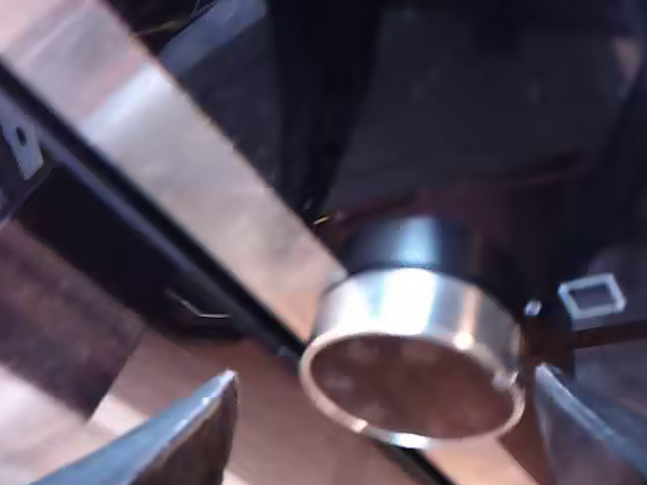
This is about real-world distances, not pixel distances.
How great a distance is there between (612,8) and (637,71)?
1.1cm

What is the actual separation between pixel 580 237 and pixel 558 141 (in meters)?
0.025

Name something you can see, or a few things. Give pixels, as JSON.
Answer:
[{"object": "knob", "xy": [412, 356]}]

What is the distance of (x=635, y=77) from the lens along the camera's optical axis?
0.296ft

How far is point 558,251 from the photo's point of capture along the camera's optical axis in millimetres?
122

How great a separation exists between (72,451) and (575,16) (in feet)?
0.620

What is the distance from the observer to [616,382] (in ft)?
0.495

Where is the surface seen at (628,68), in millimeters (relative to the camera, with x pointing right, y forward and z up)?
(47, 90, 27)

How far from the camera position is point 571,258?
12.2 centimetres

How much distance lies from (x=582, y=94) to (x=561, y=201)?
2.4 cm

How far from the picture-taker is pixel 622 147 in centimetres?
10.0

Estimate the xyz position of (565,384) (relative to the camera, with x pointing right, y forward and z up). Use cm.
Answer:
(4.8, 11.4, -2.8)

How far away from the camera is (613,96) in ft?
0.307

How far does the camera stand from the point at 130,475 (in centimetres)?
9.0

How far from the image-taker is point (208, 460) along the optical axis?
116mm
